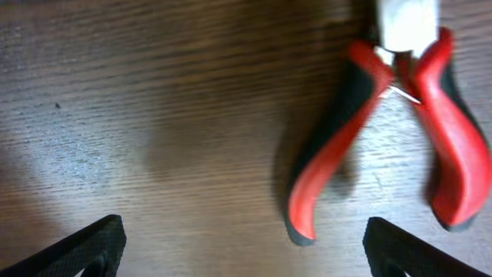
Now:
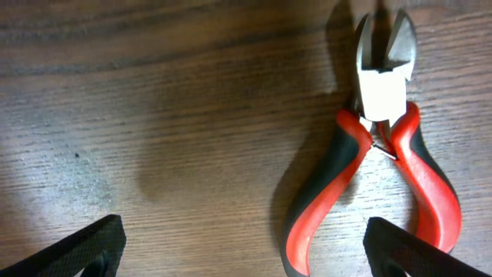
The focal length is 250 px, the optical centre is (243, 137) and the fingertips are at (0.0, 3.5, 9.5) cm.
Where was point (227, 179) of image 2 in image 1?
[223, 132]
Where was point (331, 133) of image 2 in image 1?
[341, 74]
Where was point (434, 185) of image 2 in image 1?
[464, 134]
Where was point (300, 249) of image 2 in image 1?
[305, 213]
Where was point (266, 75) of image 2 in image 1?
[262, 1]
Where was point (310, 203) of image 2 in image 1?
[317, 158]
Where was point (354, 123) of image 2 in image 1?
[369, 58]
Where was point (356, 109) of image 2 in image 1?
[372, 39]
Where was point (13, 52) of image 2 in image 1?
out of view
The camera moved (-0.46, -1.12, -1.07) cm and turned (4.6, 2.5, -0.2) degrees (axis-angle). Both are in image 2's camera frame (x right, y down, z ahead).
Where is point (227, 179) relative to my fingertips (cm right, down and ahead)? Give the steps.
Match in image 1: (223, 132)
Lens distortion: small
With the camera's turn undone = (223, 132) rotated by (-4.6, -2.5, 0.2) degrees = (212, 152)
Parallax in y = 152 - 179 = -27 px
Pixels from centre = 152 - 137 = 15 px
Depth = (focal length * move down - pixels from centre * move ahead) / parallax = (250 * (-1.12) - 15 * (-1.07)) / (-27) = (-280 - (-16.05)) / (-27) = -263.95 / (-27) = 9.8 cm
Right of the camera = (x - centre x) * depth / focal length = (227 - 243) * 9.8 / 250 = -0.6 cm
Down from the camera = (y - centre y) * depth / focal length = (179 - 137) * 9.8 / 250 = 1.6 cm
From the fingertips = (right, down, depth) - fingertips = (-0.6, 1.6, 9.8) - (0.0, 3.5, 9.5) = (-0.6, -1.9, 0.3) cm
Would closing now pinch that exact spot? maybe
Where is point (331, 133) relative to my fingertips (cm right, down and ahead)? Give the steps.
Match in image 1: (341, 74)
Lens distortion: small
With the camera's turn undone = (341, 74) rotated by (-4.6, -2.5, 0.2) degrees = (327, 96)
Parallax in y = 96 - 133 = -37 px
Pixels from centre = 96 - 137 = -41 px
Depth = (focal length * move down - pixels from centre * move ahead) / parallax = (250 * (-1.12) - (-41) * (-1.07)) / (-37) = (-280 - 43.87) / (-37) = -323.87 / (-37) = 8.8 cm
Right of the camera = (x - centre x) * depth / focal length = (331 - 243) * 8.8 / 250 = 3.1 cm
Down from the camera = (y - centre y) * depth / focal length = (133 - 137) * 8.8 / 250 = -0.1 cm
From the fingertips = (right, down, depth) - fingertips = (3.1, -0.1, 8.8) - (0.0, 3.5, 9.5) = (3.1, -3.6, -0.7) cm
Would closing now pinch that exact spot? no
